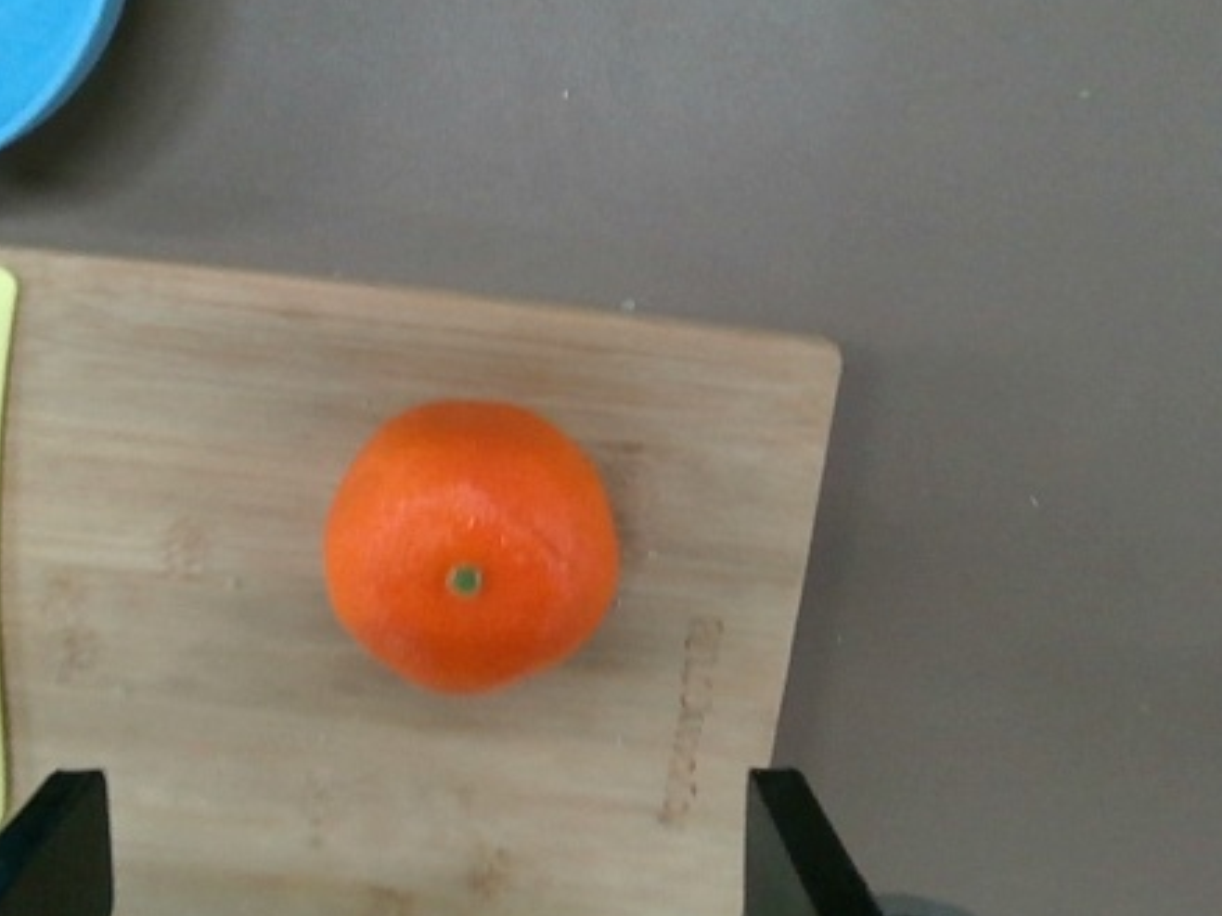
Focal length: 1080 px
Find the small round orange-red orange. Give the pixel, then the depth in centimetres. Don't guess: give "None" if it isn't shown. (x=469, y=547), 25.3 centimeters
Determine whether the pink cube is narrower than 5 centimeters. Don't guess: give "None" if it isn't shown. None
